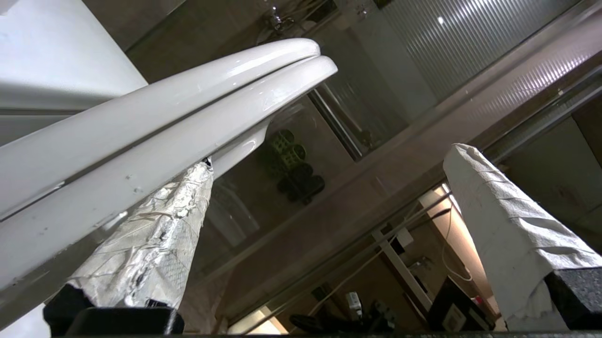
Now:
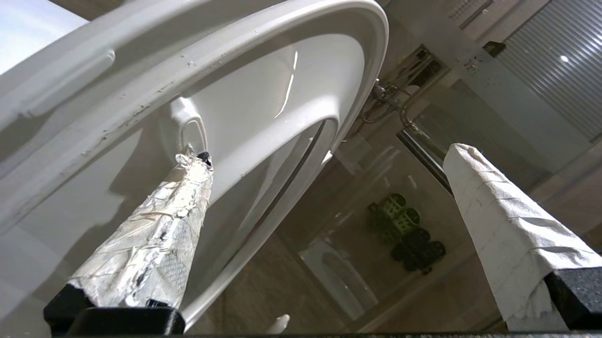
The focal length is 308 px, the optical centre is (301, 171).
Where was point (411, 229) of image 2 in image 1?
[297, 164]
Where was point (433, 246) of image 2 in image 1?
[314, 180]
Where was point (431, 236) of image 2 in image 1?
[314, 171]
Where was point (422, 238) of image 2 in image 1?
[306, 172]
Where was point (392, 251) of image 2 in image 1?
[278, 184]
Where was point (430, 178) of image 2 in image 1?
[318, 118]
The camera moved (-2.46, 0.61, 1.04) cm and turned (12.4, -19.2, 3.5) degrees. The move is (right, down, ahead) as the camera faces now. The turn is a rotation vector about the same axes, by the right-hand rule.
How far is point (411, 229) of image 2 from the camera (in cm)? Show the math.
In image 1: (297, 164)
Lens distortion: small
Without the rotation = (297, 164) rotated by (-12.4, 19.2, -3.5) degrees = (407, 230)
Disparity in x = 407 - 411 = -4 px, too small to triangulate
Depth by eye ~ 153.8 cm
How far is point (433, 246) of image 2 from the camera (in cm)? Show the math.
In image 1: (314, 180)
Lens distortion: small
Without the rotation = (314, 180) rotated by (-12.4, 19.2, -3.5) degrees = (428, 248)
Disparity in x = 428 - 433 = -5 px, too small to triangulate
Depth by eye ~ 151.6 cm
